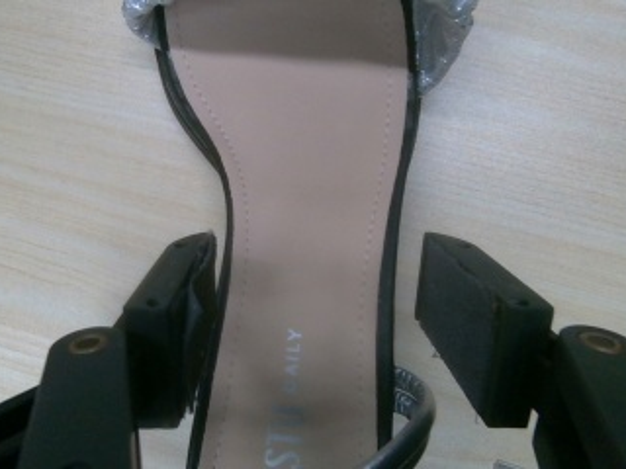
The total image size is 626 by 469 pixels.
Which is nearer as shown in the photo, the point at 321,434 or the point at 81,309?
the point at 321,434

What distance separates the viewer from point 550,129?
0.15 metres

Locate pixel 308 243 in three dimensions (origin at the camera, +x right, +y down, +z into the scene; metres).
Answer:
(-0.002, 0.003, 0.128)

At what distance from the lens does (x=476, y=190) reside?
0.15 m

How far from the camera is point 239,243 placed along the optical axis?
0.13 meters

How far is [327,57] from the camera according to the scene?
13.3cm

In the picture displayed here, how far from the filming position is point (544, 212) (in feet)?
0.50

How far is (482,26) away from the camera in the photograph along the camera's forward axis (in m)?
0.15

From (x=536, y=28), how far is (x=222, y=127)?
0.11 meters

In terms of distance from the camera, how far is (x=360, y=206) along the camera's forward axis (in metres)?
0.13

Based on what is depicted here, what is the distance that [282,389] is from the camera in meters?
0.12

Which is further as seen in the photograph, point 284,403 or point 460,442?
point 460,442

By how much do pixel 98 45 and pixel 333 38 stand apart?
88 mm

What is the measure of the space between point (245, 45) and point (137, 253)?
8.4cm

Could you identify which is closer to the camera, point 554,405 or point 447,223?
point 554,405

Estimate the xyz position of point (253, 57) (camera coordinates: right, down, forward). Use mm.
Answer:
(-19, -57, 134)

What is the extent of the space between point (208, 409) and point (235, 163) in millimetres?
74

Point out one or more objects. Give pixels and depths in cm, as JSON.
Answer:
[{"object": "beige insole", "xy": [310, 223], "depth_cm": 13.0}]
